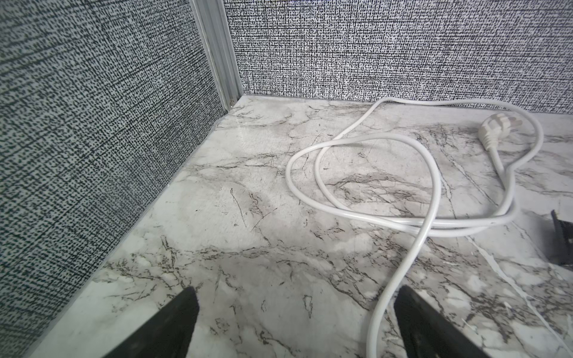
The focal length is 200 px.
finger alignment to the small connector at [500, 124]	281 mm to the right, then 31 mm up
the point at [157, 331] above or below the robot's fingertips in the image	below
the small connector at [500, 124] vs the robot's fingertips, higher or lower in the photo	higher
